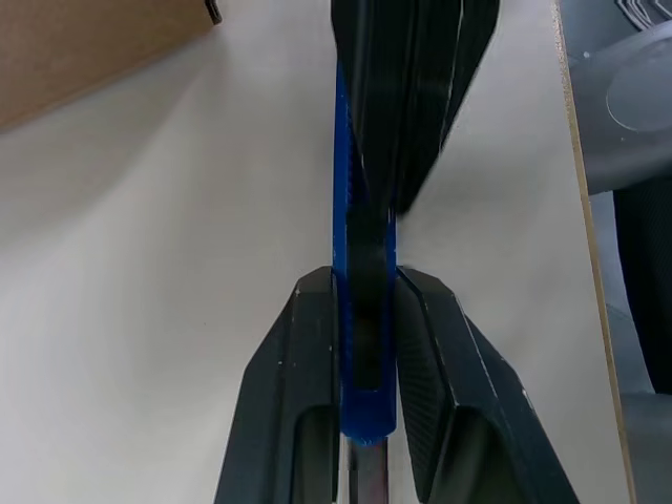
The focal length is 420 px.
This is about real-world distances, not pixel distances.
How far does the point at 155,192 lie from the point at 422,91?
0.266 feet

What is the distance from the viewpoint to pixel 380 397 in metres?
0.09

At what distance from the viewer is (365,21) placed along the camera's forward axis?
2.85 inches

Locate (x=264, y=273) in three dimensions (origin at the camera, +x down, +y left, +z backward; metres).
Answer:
(0.005, 0.018, -0.106)

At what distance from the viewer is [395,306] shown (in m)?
0.09

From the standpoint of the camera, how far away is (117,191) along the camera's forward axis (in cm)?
12.2

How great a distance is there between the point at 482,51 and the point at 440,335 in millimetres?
54

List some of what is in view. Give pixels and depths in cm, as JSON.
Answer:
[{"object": "blue cutter", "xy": [361, 345], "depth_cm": 9.3}]

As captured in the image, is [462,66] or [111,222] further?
[111,222]

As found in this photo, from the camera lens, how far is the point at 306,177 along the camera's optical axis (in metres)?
0.11

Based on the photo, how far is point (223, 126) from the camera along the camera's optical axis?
0.12 m

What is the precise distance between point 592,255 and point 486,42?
0.06 meters

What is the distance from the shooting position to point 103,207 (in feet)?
0.40

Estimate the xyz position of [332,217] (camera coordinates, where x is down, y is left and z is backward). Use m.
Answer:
(-0.009, 0.001, -0.104)

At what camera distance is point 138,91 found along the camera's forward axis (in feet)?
0.41

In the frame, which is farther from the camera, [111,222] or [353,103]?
[111,222]

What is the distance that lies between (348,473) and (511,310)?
0.174 feet
